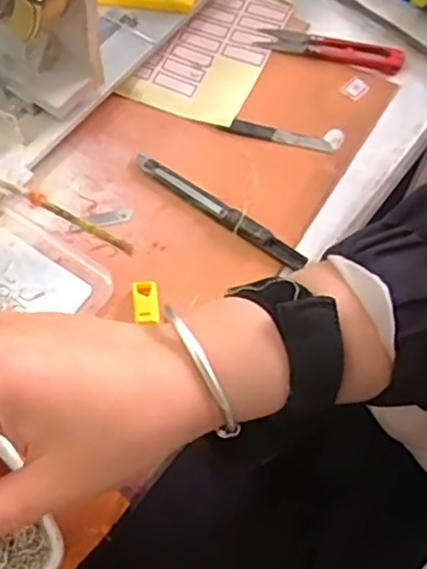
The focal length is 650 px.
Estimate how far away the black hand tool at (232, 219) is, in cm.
41.5
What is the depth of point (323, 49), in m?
0.461
